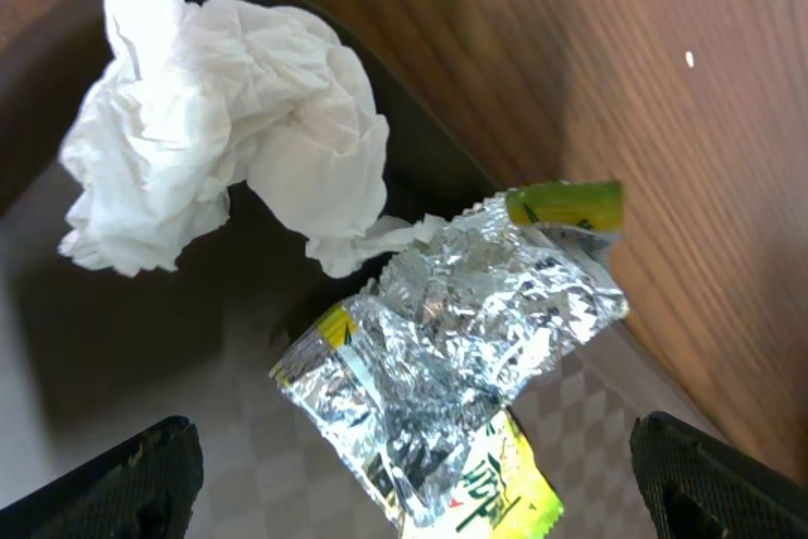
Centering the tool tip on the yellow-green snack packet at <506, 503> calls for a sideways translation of 3.3 cm to the right.
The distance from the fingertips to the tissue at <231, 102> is 7.1 cm.
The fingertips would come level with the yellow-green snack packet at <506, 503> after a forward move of 4.4 cm.
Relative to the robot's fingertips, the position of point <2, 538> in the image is lower.
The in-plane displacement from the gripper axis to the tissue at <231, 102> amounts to 3.1 cm to the left and 6.1 cm up.
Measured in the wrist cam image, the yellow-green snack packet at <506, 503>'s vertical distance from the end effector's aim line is 7.4 cm down.
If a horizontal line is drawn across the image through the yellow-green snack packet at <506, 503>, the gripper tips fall above it.
